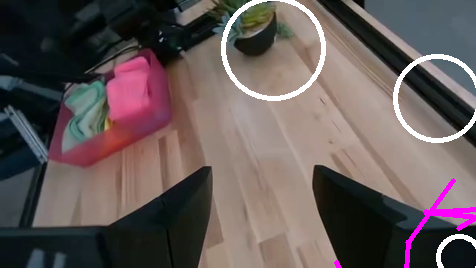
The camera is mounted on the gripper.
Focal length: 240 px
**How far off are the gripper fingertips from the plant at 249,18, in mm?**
388 mm

